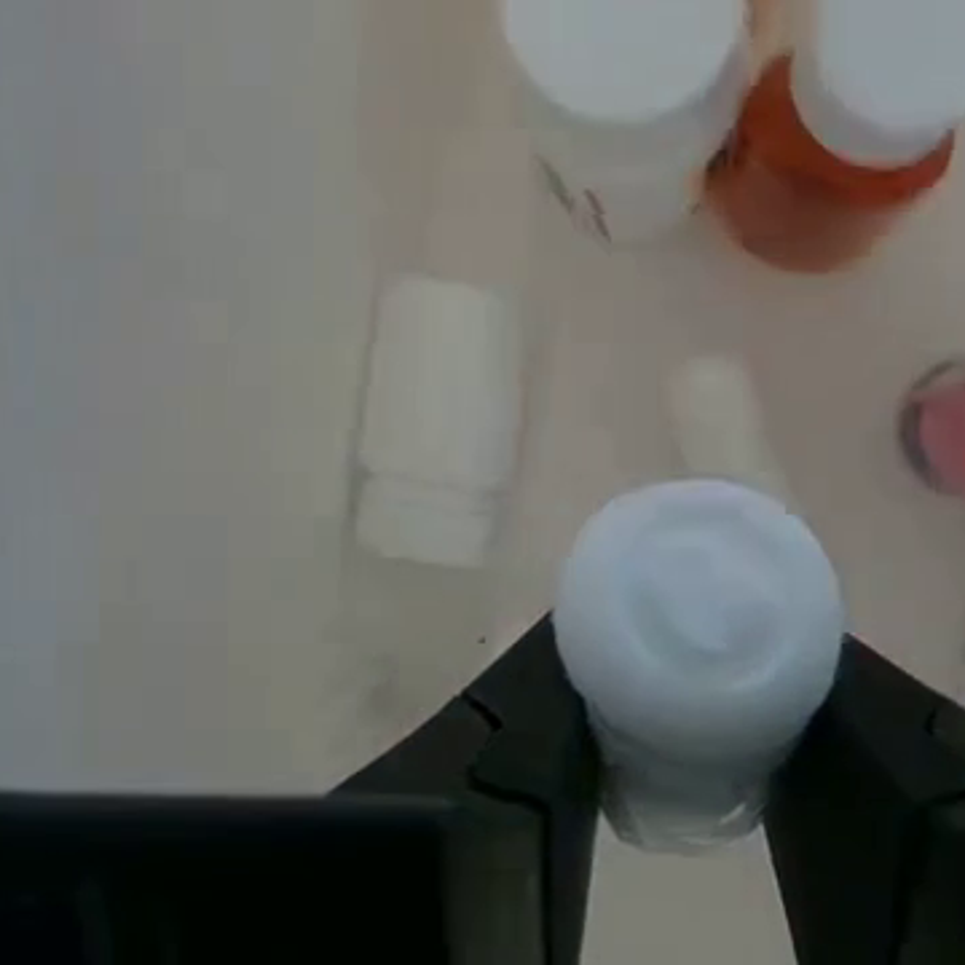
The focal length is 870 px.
**Question:** Check whether the width of the small white roll is under 5 centimetres.
**Answer:** Yes.

**Question:** Between the small white roll at column 698, row 631 and the white-capped bottle at column 620, row 97, what's the distance? A rough figure will do. Write numbers in words.
**Answer:** Twelve centimetres.

**Question:** What's the depth of the small white roll in this frame? A rough figure will do. Write numbers in words.
**Answer:** Seven centimetres.

**Question:** How far back from the lens is the white-capped bottle? A rough figure will do. Write numbers in words.
**Answer:** Sixteen centimetres.

